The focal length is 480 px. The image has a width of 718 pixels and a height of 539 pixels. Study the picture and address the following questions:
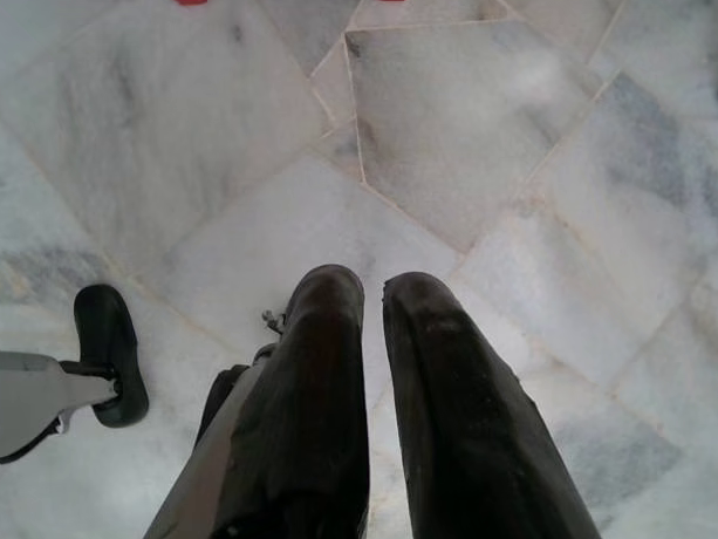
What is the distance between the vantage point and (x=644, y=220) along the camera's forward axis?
0.65 m

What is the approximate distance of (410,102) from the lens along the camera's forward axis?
632mm

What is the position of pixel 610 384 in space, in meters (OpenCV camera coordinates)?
(0.360, 0.164, 0.672)

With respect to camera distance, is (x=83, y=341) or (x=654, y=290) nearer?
(x=83, y=341)

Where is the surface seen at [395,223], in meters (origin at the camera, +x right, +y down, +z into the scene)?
(0.050, -0.064, 0.645)

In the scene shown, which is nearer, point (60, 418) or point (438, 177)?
point (60, 418)

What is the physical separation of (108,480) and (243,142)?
0.50 meters

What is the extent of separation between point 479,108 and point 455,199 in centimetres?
12.8

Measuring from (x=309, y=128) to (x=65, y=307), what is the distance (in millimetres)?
414

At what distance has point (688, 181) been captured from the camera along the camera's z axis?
649mm

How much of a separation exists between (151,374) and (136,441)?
0.318ft

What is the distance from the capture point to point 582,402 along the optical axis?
672mm

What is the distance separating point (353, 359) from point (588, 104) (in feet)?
2.28

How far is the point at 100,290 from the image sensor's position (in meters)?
0.60

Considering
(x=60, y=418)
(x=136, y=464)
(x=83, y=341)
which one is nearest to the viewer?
(x=60, y=418)

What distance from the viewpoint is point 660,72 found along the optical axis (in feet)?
2.08

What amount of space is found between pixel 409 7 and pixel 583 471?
69.4 centimetres

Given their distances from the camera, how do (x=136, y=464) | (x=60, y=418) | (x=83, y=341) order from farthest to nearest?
(x=136, y=464) → (x=83, y=341) → (x=60, y=418)

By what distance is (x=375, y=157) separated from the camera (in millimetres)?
637

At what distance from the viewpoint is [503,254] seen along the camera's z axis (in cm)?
65.3

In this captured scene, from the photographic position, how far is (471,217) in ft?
2.12

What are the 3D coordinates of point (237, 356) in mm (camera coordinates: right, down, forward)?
(-167, 119, 647)

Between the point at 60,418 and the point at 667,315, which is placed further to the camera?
the point at 667,315
